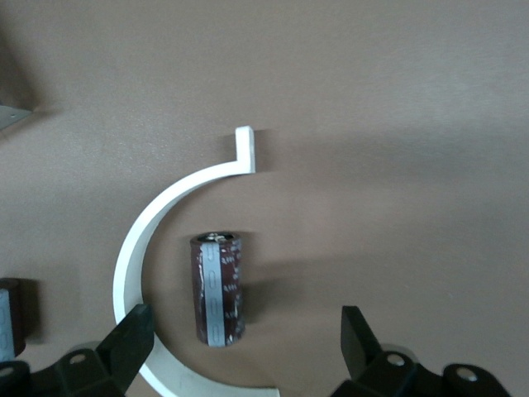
Is the gripper's horizontal pixel coordinate larger or smaller than the white curved bracket's, when x is measured from the left edge of the camera image?
1) smaller 2) larger
2)
Scanning upward from the bottom edge of the image, which of the capacitor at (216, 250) or the white curved bracket do you hit last?
1) the capacitor 2) the white curved bracket
1)
If you read the photo like a line of Hebrew text, does the white curved bracket come after or before the middle?
1) after 2) before
1)
